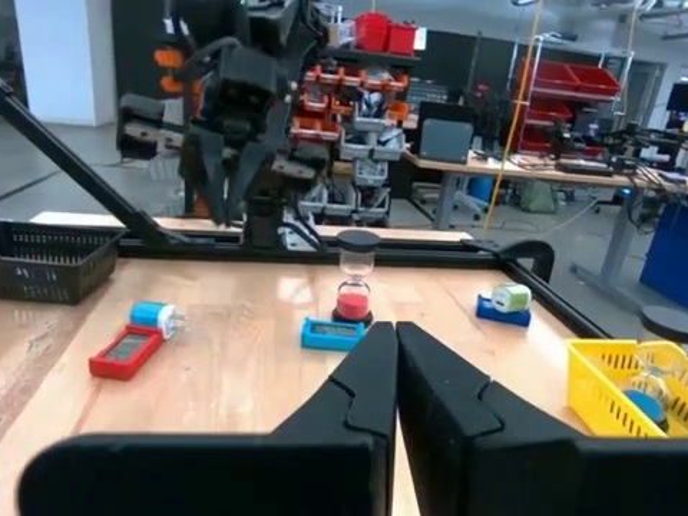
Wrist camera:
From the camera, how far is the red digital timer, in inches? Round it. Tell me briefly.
Approximately 15 in.
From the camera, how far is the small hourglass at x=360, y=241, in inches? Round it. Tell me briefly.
Approximately 20 in.
